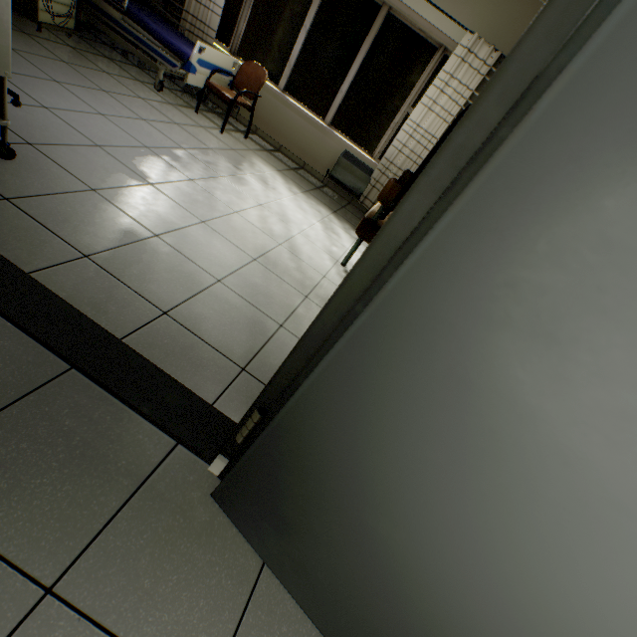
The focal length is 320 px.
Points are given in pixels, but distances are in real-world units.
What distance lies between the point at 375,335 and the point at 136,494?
0.99 metres

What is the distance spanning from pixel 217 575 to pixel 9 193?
208 centimetres

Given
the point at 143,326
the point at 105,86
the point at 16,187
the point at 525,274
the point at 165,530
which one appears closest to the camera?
the point at 525,274

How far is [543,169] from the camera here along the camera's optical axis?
445 millimetres

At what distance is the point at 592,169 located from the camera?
421 millimetres

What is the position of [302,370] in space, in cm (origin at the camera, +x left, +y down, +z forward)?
(4, 14, 85)

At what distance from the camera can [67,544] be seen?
0.89 m

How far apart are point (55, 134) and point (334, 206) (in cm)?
334

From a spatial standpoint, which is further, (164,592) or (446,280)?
(164,592)

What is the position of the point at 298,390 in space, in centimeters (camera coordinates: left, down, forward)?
(5, 18, 79)

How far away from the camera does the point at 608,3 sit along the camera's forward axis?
1.36 feet

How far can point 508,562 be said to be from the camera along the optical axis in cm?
63

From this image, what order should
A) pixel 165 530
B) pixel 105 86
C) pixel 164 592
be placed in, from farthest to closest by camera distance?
pixel 105 86
pixel 165 530
pixel 164 592

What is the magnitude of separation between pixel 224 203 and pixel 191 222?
62 centimetres

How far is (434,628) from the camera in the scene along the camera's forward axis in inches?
30.6

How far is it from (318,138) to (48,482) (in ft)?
18.1

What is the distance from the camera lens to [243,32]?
500cm

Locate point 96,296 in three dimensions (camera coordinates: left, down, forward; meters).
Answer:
(1.06, -0.11, 1.51)

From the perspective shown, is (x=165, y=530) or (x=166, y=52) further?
(x=166, y=52)

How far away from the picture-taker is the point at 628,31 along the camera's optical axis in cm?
37

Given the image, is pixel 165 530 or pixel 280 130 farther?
pixel 280 130

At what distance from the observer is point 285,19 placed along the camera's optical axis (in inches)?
188

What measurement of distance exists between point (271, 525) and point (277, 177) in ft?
13.8
